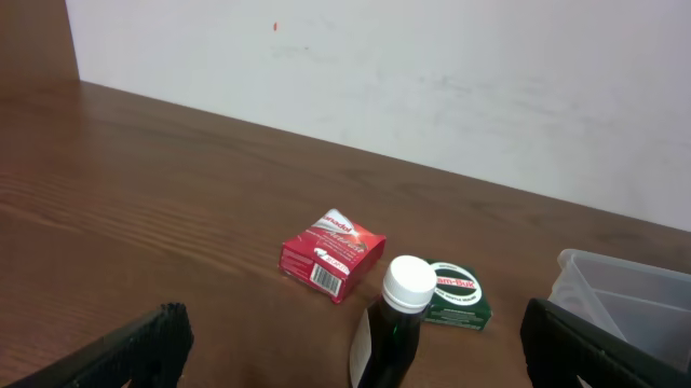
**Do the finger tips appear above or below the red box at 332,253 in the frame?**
below

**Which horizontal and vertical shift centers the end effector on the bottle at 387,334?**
right: 24 millimeters and down: 99 millimeters

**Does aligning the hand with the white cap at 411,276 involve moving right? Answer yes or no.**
yes

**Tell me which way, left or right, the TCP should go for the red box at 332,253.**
left

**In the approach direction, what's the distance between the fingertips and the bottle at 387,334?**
about 84 millimeters

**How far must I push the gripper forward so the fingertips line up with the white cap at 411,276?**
about 92 millimeters

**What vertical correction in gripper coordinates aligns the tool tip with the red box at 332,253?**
down: 116 millimeters

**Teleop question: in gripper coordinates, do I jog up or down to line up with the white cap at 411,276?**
down

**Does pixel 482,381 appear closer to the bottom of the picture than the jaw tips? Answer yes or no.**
yes

